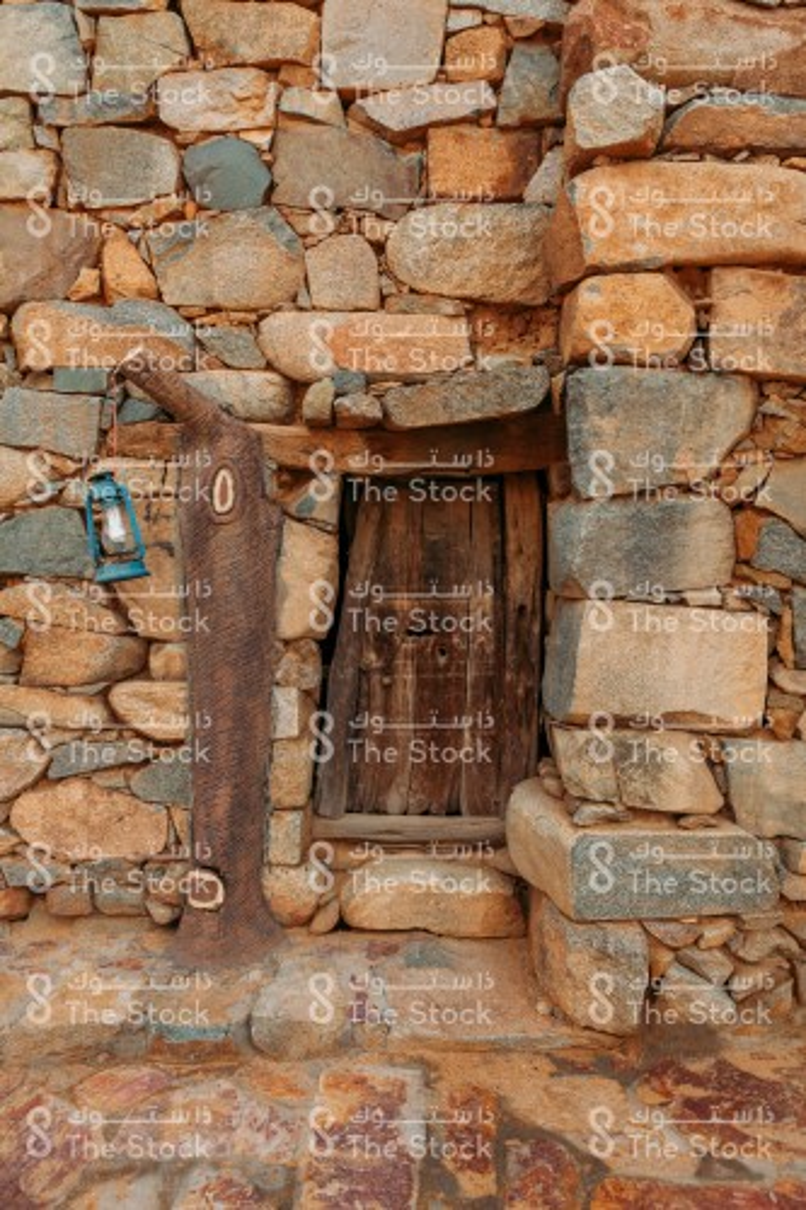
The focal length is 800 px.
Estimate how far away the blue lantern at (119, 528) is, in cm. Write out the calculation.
Edge pixels: (103, 472), (123, 582)
Actual size ~ 36.0 cm
Size in the image = sqrt((123 - 103)**2 + (582 - 472)**2) = 112 px
Distance = focal length * actual size / size in the image = 800 * 36.0 / 112 = 257.1 cm
